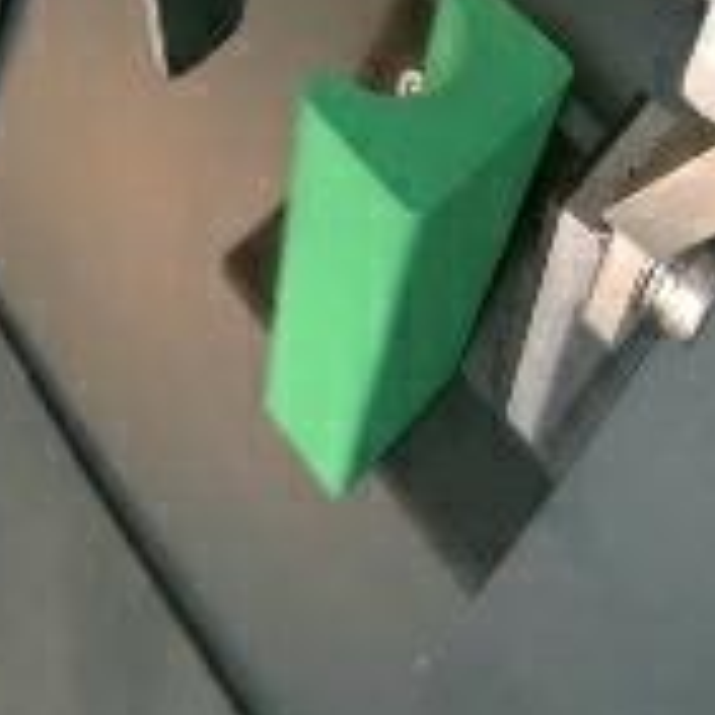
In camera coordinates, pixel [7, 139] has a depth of 37 cm.
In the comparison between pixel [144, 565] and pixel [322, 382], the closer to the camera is pixel [322, 382].
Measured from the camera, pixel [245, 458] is 32 cm away.
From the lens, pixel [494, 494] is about 26 cm away.
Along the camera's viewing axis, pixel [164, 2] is 15 cm out.
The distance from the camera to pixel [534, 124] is 18 cm.
